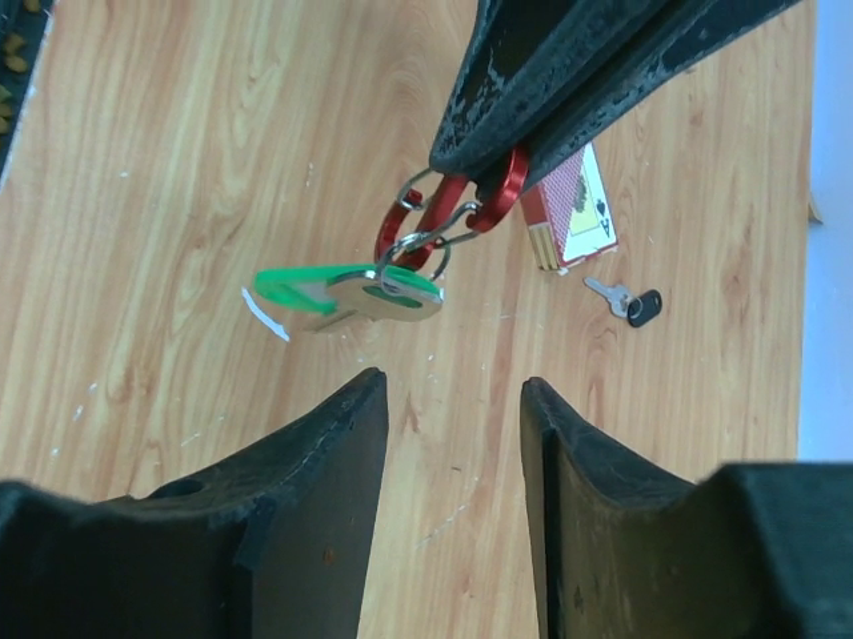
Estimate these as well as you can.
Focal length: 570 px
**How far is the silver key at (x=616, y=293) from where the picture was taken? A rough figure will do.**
About 0.45 m

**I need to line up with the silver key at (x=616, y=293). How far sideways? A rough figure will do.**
Right: 0.12 m

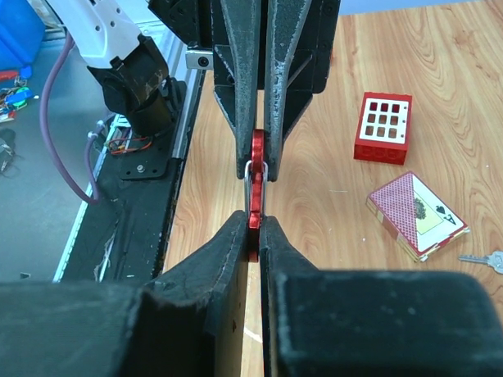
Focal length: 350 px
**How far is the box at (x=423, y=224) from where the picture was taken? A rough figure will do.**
About 0.38 m

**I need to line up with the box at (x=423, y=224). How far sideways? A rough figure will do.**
Right: 0.17 m

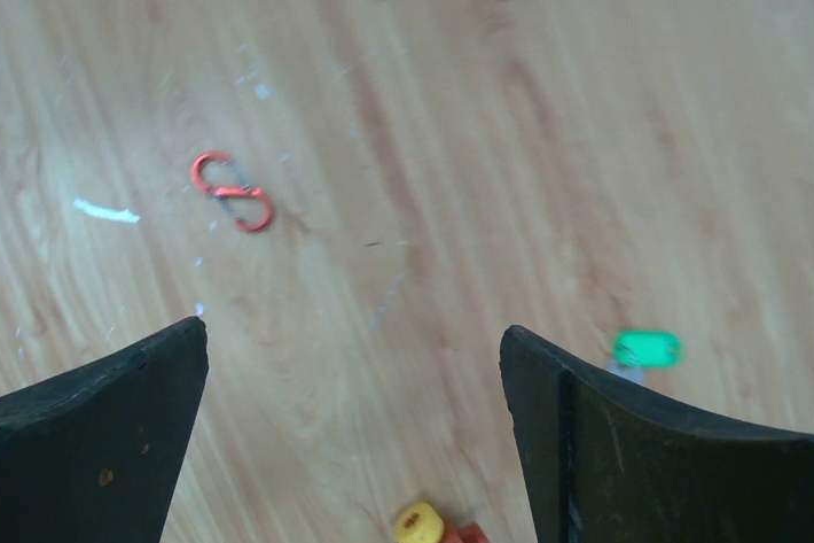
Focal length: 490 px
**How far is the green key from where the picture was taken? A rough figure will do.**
About 0.31 m

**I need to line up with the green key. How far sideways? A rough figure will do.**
Right: 0.18 m

